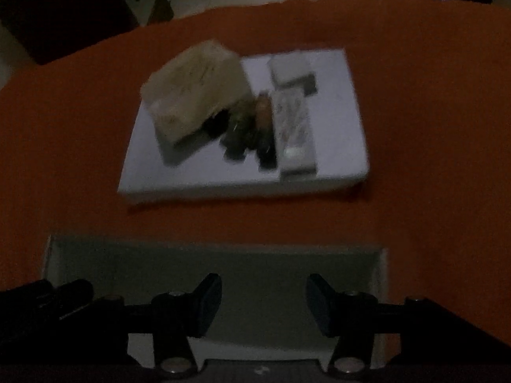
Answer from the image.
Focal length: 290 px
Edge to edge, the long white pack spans 0.05m.
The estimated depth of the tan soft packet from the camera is 0.35m.
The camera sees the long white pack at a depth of 0.36m.
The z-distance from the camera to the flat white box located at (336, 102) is 0.38m.
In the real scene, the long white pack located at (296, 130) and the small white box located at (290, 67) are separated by 0.11m, point to point.
